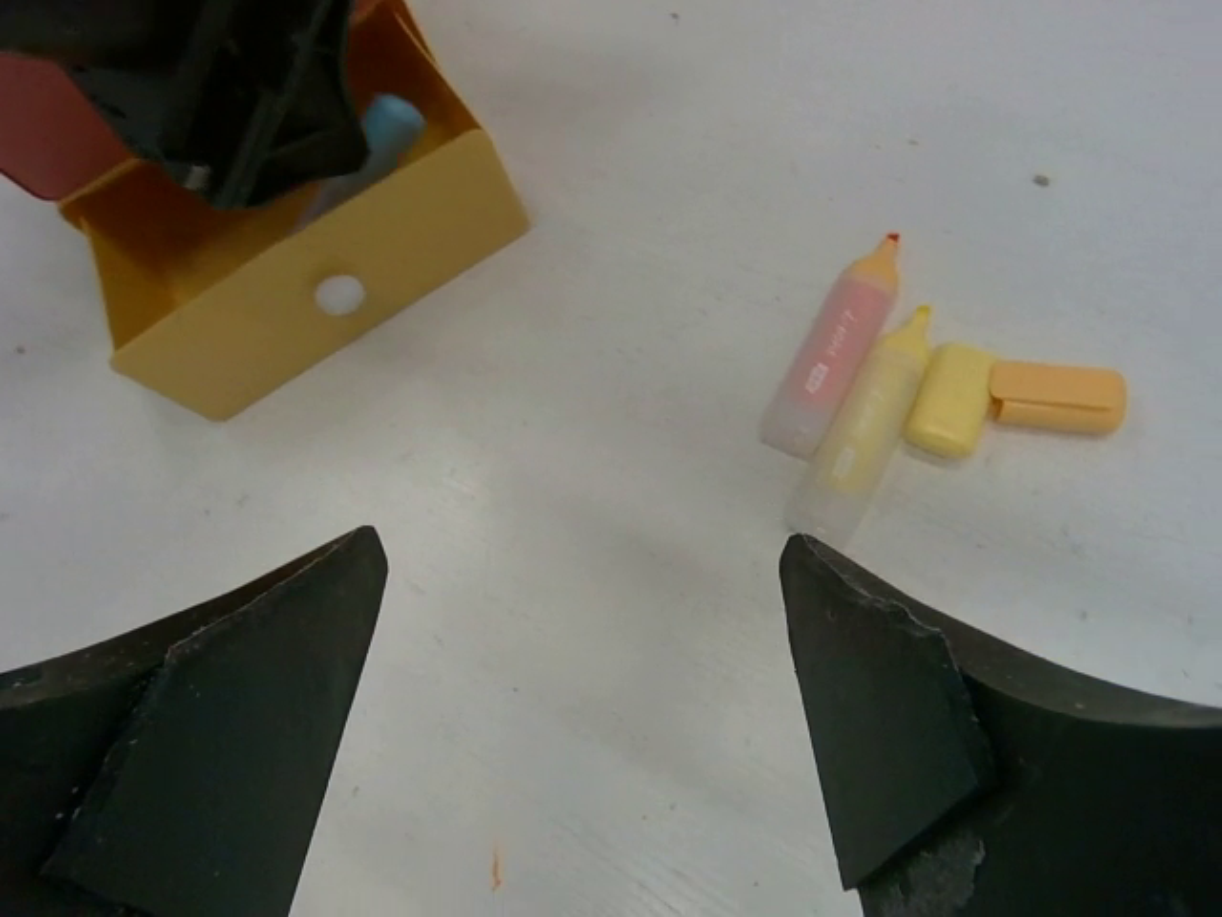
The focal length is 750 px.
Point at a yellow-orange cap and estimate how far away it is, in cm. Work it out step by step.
Position in the image: (1072, 400)
Opposite edges: (1055, 429), (1060, 366)
Span in the image = √((1060 - 1055)² + (429 - 366)²) = 63 px
Real span ≈ 2.2 cm
Depth = focal length · real span / span in the image = 750 · 2.2 / 63 = 26.2 cm
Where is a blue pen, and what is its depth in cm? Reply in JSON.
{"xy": [392, 123], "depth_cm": 32.0}
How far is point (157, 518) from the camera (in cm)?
35.3
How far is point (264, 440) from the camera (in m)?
0.355
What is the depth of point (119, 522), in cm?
35.8
